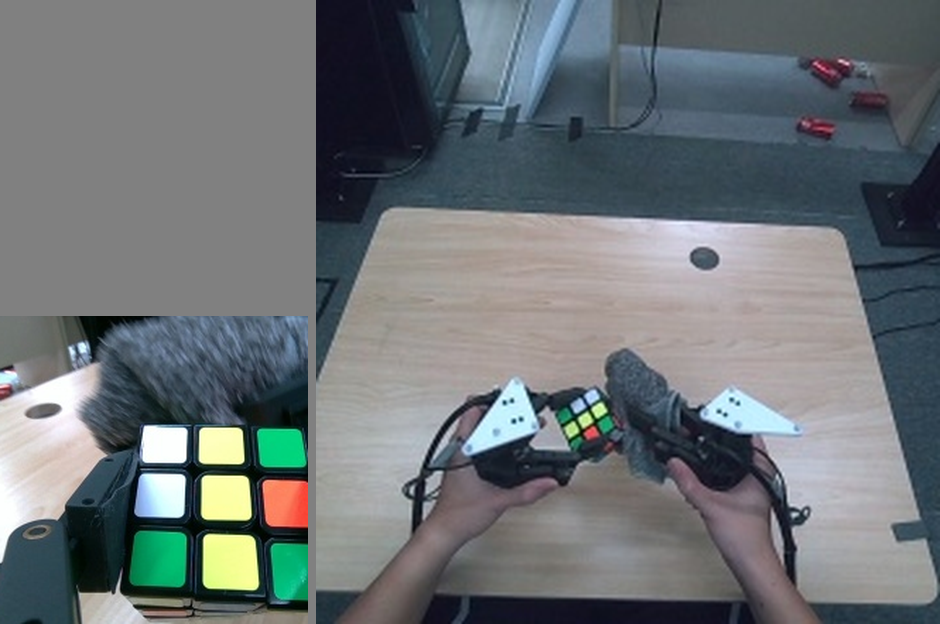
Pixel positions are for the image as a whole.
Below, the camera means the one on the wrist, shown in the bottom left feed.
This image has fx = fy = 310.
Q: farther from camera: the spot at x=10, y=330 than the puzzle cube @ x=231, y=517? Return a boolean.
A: true
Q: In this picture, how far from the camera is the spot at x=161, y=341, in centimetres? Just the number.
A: 12.2
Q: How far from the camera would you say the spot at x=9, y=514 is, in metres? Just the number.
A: 0.293
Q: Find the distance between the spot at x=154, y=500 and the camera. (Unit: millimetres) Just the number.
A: 89
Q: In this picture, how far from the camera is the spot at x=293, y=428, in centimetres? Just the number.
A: 10.3
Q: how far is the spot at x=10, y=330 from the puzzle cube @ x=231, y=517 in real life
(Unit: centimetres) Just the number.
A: 183.8
